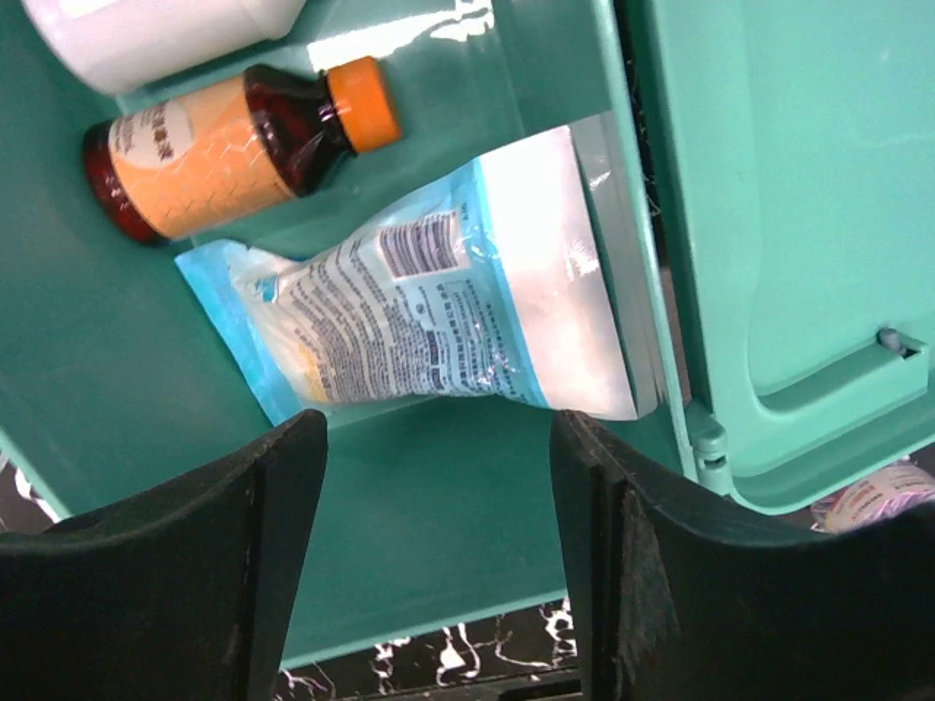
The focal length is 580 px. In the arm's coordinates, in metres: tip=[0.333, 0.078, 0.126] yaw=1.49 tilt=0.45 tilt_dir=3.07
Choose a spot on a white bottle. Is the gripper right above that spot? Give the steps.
White bottle: pixel (161, 29)
Going straight down, the gripper lands at: (441, 346)
Offset right in the image ≈ -0.083 m
Offset up in the image ≈ 0.094 m
Image right, in the arm's axes = (cos(yaw), sin(yaw)) = (cos(1.49), sin(1.49)) = (0.081, 0.997)
Image up, in the arm's axes = (-sin(yaw), cos(yaw)) = (-0.997, 0.081)
Move = offset right · image right + offset up · image up = -0.083 · (0.081, 0.997) + 0.094 · (-0.997, 0.081) = (-0.100, -0.075) m
New position = tip + move = (0.333, 0.078) + (-0.100, -0.075) = (0.233, 0.003) m
Length of the move = √((-0.100)² + (-0.075)²) = 0.125 m
Lined up (within 0.02 m)? 0.125 ≥ 0.02, so no
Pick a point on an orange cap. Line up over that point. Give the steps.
Orange cap: pixel (364, 104)
Going straight down, the gripper lands at: (441, 346)
Offset right in the image ≈ -0.026 m
Offset up in the image ≈ 0.074 m
Image right, in the arm's axes = (cos(yaw), sin(yaw)) = (cos(1.49), sin(1.49)) = (0.081, 0.997)
Image up, in the arm's axes = (-sin(yaw), cos(yaw)) = (-0.997, 0.081)
Move = offset right · image right + offset up · image up = -0.026 · (0.081, 0.997) + 0.074 · (-0.997, 0.081) = (-0.076, -0.020) m
New position = tip + move = (0.333, 0.078) + (-0.076, -0.020) = (0.257, 0.058) m
Length of the move = √((-0.076)² + (-0.020)²) = 0.079 m
Lined up before moving (within 0.02 m)? 0.079 ≥ 0.02, so no
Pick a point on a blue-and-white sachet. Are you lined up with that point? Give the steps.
Blue-and-white sachet: pixel (424, 294)
Going straight down, the gripper lands at: (441, 346)
Offset right in the image ≈ -0.006 m
Offset up in the image ≈ 0.018 m
Image right, in the arm's axes = (cos(yaw), sin(yaw)) = (cos(1.49), sin(1.49)) = (0.081, 0.997)
Image up, in the arm's axes = (-sin(yaw), cos(yaw)) = (-0.997, 0.081)
Move = offset right · image right + offset up · image up = -0.006 · (0.081, 0.997) + 0.018 · (-0.997, 0.081) = (-0.018, -0.005) m
New position = tip + move = (0.333, 0.078) + (-0.018, -0.005) = (0.315, 0.073) m
Length of the move = √((-0.018)² + (-0.005)²) = 0.019 m
Lined up (within 0.02 m)? 0.019 < 0.02, so yes
